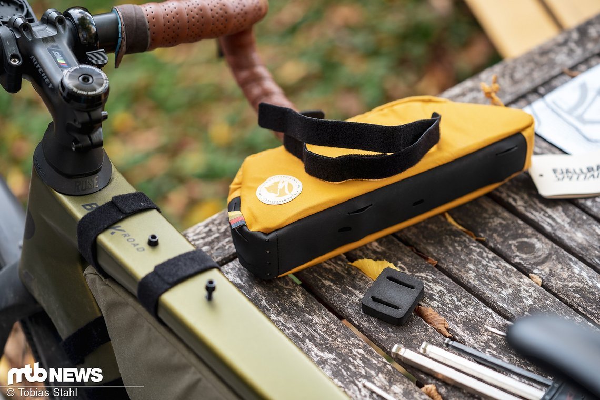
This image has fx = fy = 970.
Taking 500 mm as the threshold, is the yellow top tube bag located at (x=367, y=175) beyond it from the camera? Answer yes or no. -> Yes.
Determine whether the spot at pixel (x=407, y=269) or the spot at pixel (x=575, y=122) is closer to the camera. -> spot at pixel (x=407, y=269)
Work out how far the metal tool located at (x=496, y=362) is from the camera's viewpoint. In mm, please. Digits only. -> 587
distance the metal tool located at (x=496, y=362) and the yellow top tube bag located at (x=367, y=175)
In mm, please. Digits only. -> 146
Depth of the spot at pixel (x=589, y=279) from the viewer? In mm, please. Digits only. -> 645
i need the depth for the spot at pixel (x=531, y=196)
In mm, please. Digits only. -> 706
